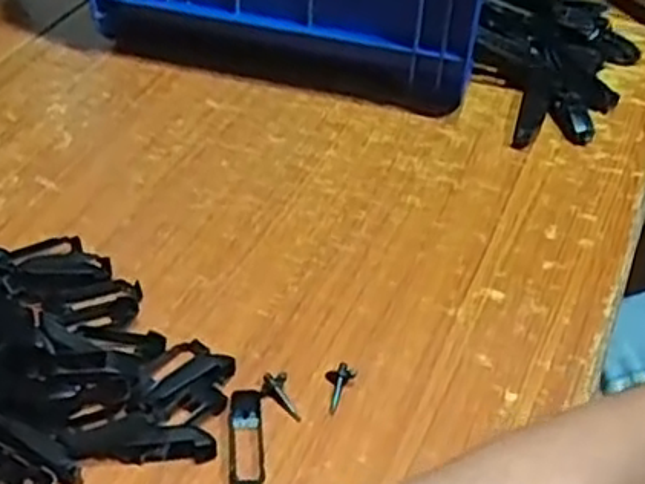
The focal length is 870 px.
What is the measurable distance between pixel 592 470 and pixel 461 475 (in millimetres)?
50

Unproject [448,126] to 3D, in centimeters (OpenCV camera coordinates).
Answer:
(9.4, -8.7, 64.8)

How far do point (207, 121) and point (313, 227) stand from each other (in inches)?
5.28

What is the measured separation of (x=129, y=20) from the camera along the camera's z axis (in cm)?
67.6

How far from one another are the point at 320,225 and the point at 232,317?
95 mm

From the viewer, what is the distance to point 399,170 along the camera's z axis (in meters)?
0.612

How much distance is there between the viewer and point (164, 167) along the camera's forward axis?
0.601m

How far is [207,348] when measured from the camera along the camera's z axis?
0.490 m

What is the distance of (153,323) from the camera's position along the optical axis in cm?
50.3

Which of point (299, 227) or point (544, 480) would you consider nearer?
point (544, 480)

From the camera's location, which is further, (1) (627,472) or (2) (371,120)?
(2) (371,120)

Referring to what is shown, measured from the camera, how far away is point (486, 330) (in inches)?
20.12

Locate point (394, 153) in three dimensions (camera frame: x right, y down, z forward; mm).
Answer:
(52, -64, 624)

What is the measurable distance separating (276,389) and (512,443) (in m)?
0.160

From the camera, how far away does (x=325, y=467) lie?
0.445 metres

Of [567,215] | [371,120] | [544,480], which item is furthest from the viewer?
[371,120]

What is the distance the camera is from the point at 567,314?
521mm

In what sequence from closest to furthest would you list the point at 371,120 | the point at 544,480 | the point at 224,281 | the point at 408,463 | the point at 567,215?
1. the point at 544,480
2. the point at 408,463
3. the point at 224,281
4. the point at 567,215
5. the point at 371,120

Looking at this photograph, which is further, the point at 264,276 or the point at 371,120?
the point at 371,120

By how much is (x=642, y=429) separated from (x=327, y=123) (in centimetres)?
36.7

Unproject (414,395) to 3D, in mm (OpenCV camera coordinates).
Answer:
(51, 85, 477)

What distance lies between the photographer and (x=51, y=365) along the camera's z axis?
0.451m

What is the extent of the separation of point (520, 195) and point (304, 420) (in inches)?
9.28
